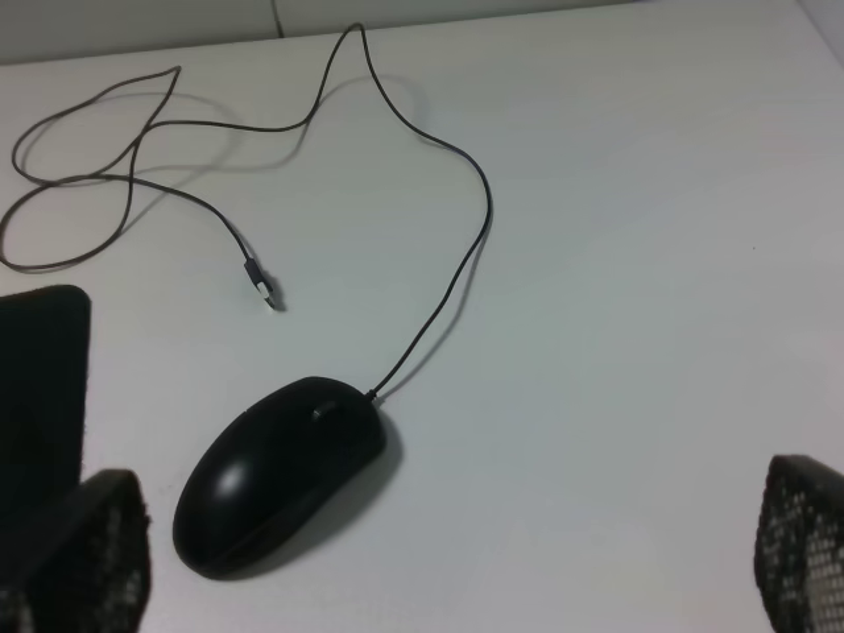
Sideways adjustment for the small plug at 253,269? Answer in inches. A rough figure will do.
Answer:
Close to 4 inches to the left.
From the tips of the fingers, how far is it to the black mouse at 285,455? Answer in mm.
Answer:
Around 262 millimetres to the black mouse at 285,455.
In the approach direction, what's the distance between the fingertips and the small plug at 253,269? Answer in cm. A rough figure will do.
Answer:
Around 36 centimetres forward.
